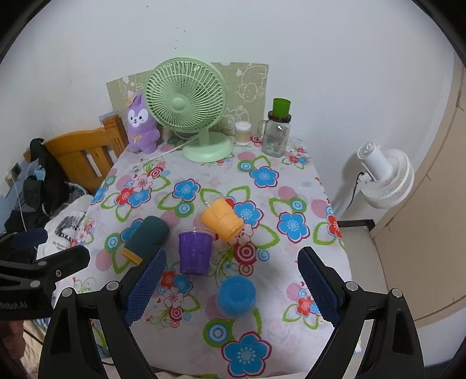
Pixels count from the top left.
Operator: Sweeping your eyes across the image from left to right, which do you reach first, the orange cup at [222, 220] or the dark green cup at [147, 237]? Answer in JSON.
Robot: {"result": "the dark green cup"}
Operator: Which side of the dark green cup at [147, 237], left or right in the camera view, faces away from the orange cup at [222, 220]? Answer in JSON.
Robot: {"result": "left"}
Operator: If a printer prints this photo starting from its top edge, which of the orange cup at [222, 220] or the blue cup at [236, 295] gets printed first? Answer in JSON.
Robot: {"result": "the orange cup"}
